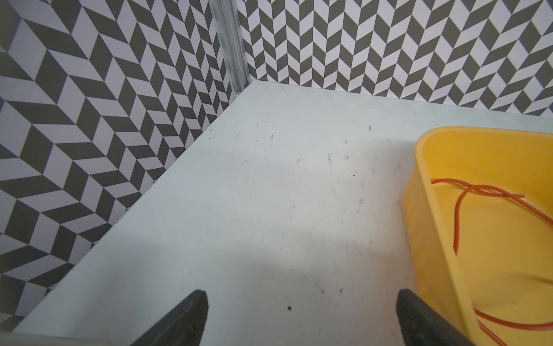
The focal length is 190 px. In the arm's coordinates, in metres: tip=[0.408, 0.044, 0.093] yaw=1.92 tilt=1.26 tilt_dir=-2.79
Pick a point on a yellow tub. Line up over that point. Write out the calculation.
Yellow tub: pixel (498, 276)
Spot straight below the gripper: (298, 342)
Error right in the picture ~ 0.195 m
Error up in the picture ~ 0.044 m
Picture right, in the arm's axes = (cos(yaw), sin(yaw)) = (cos(1.92), sin(1.92)) = (-0.342, 0.940)
Picture up, in the arm's axes = (-sin(yaw), cos(yaw)) = (-0.940, -0.342)
Move = error right * picture right + error up * picture up = 0.195 * (-0.342, 0.940) + 0.044 * (-0.940, -0.342) = (-0.108, 0.168) m
Goal = tip + move = (0.408, 0.044) + (-0.108, 0.168) = (0.300, 0.212) m
Length of the move = sqrt((-0.108)**2 + 0.168**2) = 0.200 m
Lined up before moving (within 0.02 m)? 0.200 >= 0.02, so no
